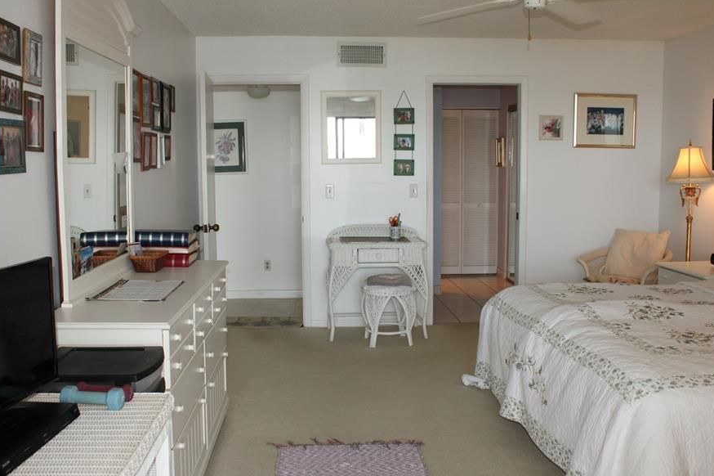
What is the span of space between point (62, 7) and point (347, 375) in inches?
108

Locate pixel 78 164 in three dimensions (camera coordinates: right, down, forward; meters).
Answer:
(-1.05, -0.28, 2.57)

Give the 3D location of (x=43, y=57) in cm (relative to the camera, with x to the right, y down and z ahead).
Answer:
(-112, -64, 244)

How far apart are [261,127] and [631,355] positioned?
15.6ft

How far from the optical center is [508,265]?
7642 mm

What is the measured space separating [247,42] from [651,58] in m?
3.31

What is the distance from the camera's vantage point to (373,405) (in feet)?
12.5

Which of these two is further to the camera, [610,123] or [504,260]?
[504,260]

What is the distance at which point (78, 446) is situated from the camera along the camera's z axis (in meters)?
1.54

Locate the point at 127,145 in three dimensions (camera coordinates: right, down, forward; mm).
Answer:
(-1074, -429, 3188)

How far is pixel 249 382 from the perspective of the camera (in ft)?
13.9

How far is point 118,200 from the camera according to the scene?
10.0 feet

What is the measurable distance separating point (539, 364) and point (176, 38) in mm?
3196

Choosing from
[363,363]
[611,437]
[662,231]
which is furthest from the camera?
[662,231]

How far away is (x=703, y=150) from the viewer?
203 inches

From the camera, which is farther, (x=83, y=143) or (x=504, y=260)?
(x=504, y=260)

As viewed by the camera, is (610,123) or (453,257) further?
(453,257)

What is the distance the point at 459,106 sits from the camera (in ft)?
25.8

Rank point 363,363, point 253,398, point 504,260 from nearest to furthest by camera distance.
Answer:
point 253,398 < point 363,363 < point 504,260

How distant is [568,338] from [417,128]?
2.96 meters

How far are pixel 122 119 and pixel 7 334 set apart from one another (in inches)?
68.7

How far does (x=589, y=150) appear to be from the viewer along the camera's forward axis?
5.75 m

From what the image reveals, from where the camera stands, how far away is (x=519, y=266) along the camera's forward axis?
5758 millimetres
